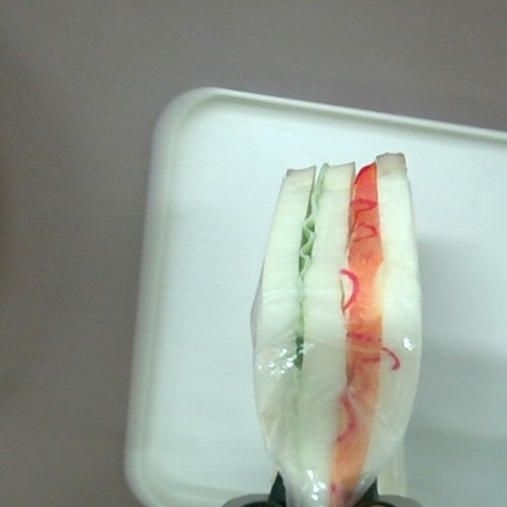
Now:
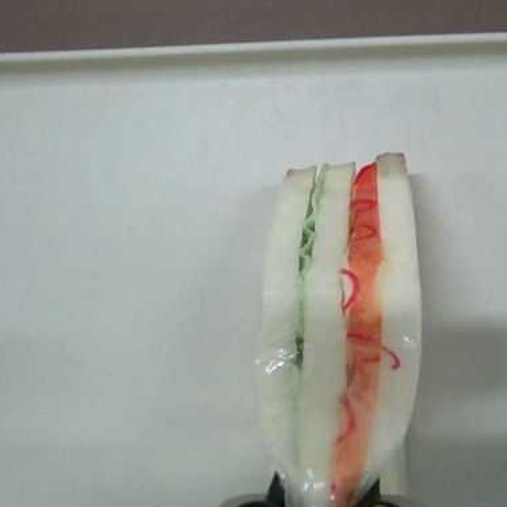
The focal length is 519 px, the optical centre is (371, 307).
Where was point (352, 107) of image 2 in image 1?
[502, 180]
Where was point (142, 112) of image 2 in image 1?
[355, 153]
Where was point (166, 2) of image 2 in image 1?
[389, 82]
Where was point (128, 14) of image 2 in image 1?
[361, 85]
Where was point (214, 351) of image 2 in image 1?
hidden
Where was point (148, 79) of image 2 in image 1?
[365, 132]
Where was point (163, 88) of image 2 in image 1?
[374, 140]
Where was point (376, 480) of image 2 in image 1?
on the gripper
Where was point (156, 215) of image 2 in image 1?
hidden
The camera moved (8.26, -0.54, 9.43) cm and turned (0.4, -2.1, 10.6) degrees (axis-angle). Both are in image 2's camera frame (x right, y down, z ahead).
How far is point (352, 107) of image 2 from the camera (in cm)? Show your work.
Same point in image 1: (502, 180)
Lens distortion: small
With the camera's turn undone = (502, 180) rotated by (-0.4, 2.1, -10.6) degrees = (496, 159)
Parallax in x = 496 - 352 = 144 px
Pixels from centre = 496 - 371 = 125 px
Depth = (focal length × move right - pixels from centre × move ahead) / parallax = (519 × 8.26 - 125 × 9.43) / 144 = (4286.94 - 1178.75) / 144 = 3108.19 / 144 = 21.6 cm
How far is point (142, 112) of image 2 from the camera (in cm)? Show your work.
Same point in image 1: (355, 153)
Lens distortion: small
With the camera's turn undone = (355, 153) rotated by (-0.4, 2.1, -10.6) degrees = (346, 161)
Parallax in x = 346 - 142 = 204 px
Pixels from centre = 346 - 371 = -25 px
Depth = (focal length × move right - pixels from centre × move ahead) / parallax = (519 × 8.26 - (-25) × 9.43) / 204 = (4286.94 - (-235.75)) / 204 = 4522.69 / 204 = 22.2 cm
